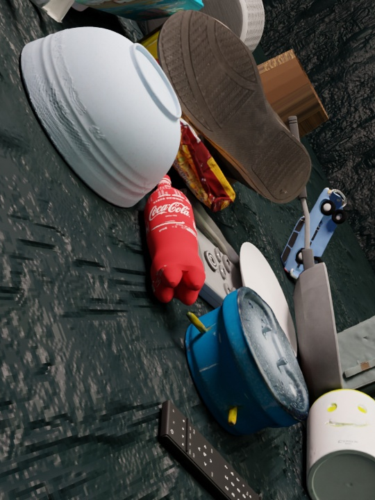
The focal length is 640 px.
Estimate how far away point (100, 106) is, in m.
0.475
